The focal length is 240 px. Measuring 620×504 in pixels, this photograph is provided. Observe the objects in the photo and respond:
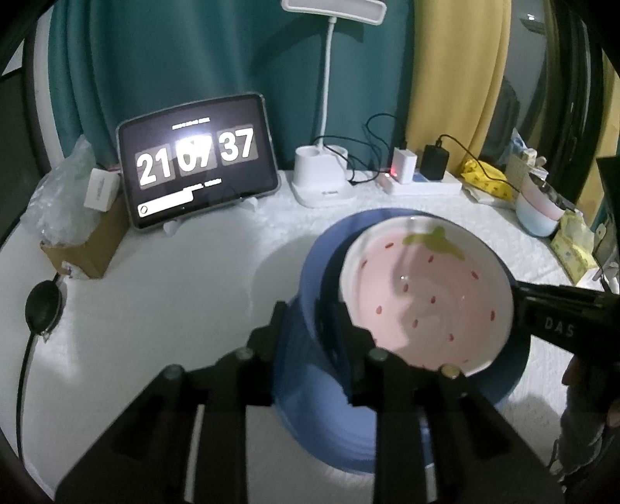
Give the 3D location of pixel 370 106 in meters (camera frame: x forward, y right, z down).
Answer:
(0.375, 0.116, -0.269)

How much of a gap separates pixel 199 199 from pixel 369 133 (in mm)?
333

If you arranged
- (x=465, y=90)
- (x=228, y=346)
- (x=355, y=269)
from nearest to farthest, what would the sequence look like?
(x=355, y=269), (x=228, y=346), (x=465, y=90)

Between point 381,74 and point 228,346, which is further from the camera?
point 381,74

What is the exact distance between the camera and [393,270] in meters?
0.181

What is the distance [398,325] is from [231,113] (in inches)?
14.60

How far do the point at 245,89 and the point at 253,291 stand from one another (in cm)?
35.1

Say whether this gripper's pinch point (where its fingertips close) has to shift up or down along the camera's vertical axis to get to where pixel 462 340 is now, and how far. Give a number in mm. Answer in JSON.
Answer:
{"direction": "down", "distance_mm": 30}

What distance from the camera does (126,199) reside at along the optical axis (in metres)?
0.274

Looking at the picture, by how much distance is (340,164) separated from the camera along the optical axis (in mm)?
382

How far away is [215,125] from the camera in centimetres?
31.5

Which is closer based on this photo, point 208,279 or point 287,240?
point 208,279

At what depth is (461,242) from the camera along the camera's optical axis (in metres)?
0.159

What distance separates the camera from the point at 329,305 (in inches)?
5.12

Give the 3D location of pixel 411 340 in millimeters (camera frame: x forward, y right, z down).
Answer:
(160, 79, 69)

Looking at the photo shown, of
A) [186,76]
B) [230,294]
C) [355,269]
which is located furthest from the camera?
[186,76]

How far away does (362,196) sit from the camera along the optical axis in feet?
1.334

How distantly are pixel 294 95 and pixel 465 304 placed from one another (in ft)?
1.297

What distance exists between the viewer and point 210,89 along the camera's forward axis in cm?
30.8

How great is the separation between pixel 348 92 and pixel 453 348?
15.90 inches

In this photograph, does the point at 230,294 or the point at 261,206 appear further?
the point at 261,206

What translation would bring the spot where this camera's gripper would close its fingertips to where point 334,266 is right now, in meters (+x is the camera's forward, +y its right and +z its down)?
(0.019, 0.017, -0.024)

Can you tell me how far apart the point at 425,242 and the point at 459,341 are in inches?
3.26

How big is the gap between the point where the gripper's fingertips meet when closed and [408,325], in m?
0.091

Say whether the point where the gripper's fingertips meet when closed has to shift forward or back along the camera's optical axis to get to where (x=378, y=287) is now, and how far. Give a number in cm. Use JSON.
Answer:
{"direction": "forward", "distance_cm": 4.7}

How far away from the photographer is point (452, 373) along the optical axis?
62 mm

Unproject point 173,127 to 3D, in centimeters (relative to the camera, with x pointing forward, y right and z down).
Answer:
(28.7, -20.6, -18.7)
